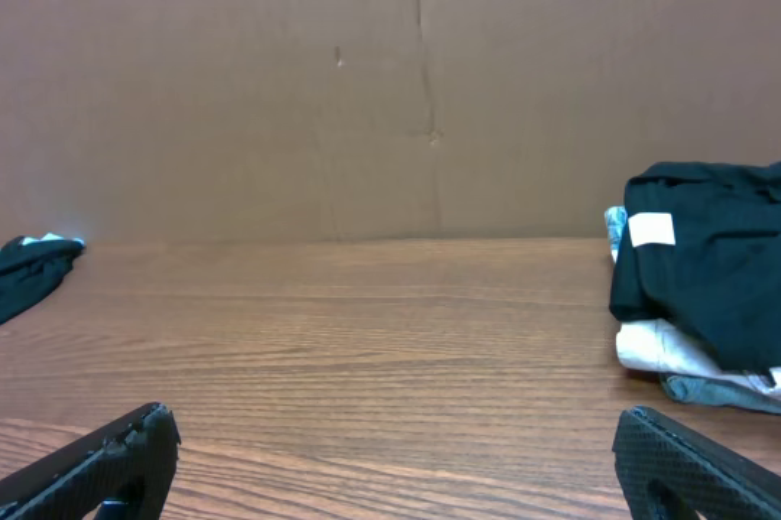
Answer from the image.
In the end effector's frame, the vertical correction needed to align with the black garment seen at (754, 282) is 65 mm down.
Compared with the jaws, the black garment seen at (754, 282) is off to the right.
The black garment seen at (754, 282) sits 295 mm from the camera.
